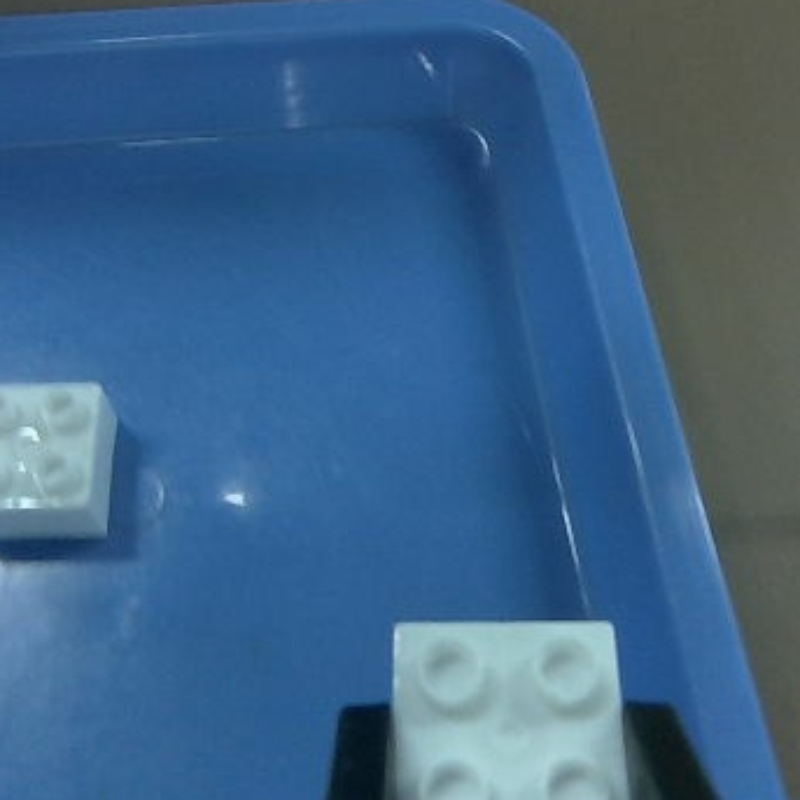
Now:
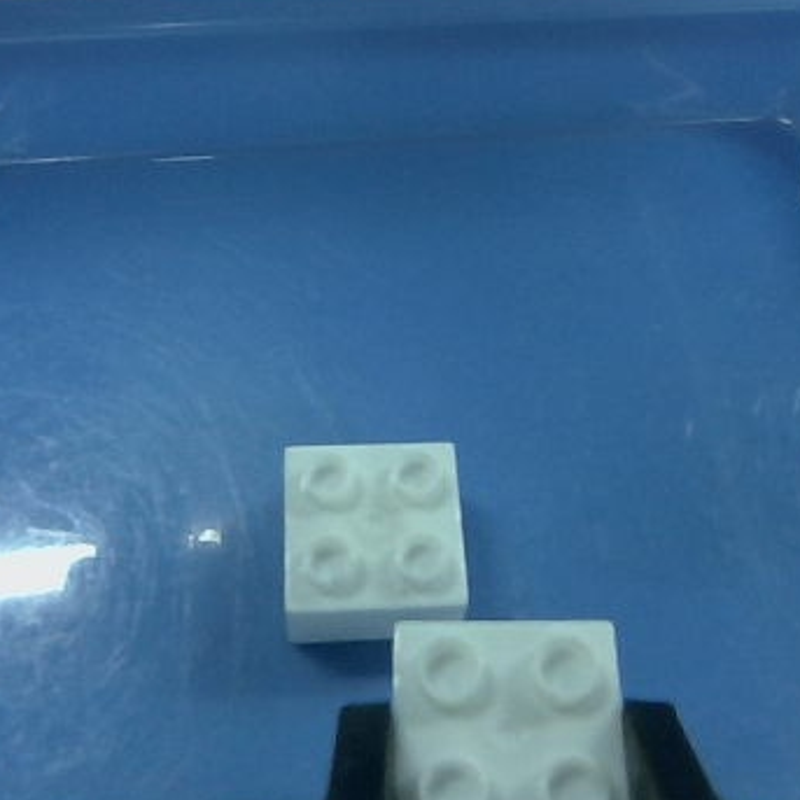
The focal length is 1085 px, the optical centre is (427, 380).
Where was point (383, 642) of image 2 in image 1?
[59, 535]
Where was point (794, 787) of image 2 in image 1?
[361, 644]
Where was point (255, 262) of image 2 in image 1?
[2, 242]
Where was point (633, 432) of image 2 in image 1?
[287, 376]
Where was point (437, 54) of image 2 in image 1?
[151, 73]
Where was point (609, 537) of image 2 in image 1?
[252, 457]
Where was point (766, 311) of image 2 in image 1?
[417, 279]
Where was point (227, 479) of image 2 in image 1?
out of view
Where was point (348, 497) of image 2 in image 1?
[18, 423]
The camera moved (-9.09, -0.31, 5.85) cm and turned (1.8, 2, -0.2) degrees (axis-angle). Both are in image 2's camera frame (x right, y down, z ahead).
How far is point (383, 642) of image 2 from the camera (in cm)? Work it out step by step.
Same point in image 1: (59, 535)
Lens distortion: small
Corrected for the turn = (59, 535) rotated by (-1.8, -2, 0.2) degrees = (14, 571)
Shift in x = 14 - 383 = -369 px
Pixels from centre = 14 - 427 = -413 px
Depth = (focal length * move right - pixels from centre * move ahead) / shift = (1085 * (-9.09) - (-413) * 5.85) / (-369) = (-9862.65 - (-2416.05)) / (-369) = -7446.6 / (-369) = 20.2 cm
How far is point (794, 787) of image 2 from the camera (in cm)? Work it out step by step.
Same point in image 1: (361, 644)
Lens distortion: small
Corrected for the turn = (361, 644) rotated by (-1.8, -2, 0.2) degrees = (321, 681)
Shift in x = 321 - 794 = -473 px
Pixels from centre = 321 - 427 = -106 px
Depth = (focal length * move right - pixels from centre * move ahead) / shift = (1085 * (-9.09) - (-106) * 5.85) / (-473) = (-9862.65 - (-620.1)) / (-473) = -9242.55 / (-473) = 19.5 cm
